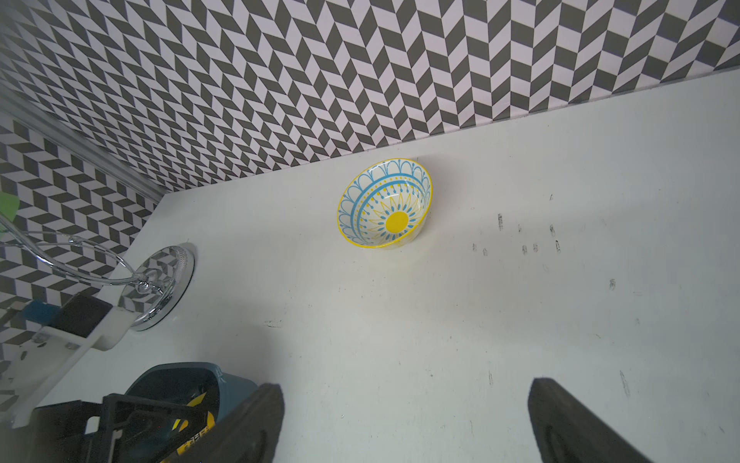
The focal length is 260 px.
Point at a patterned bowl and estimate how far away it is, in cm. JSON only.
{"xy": [386, 198], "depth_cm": 35.6}
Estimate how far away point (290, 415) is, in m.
0.28
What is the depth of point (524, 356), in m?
0.23
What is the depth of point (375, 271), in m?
0.32
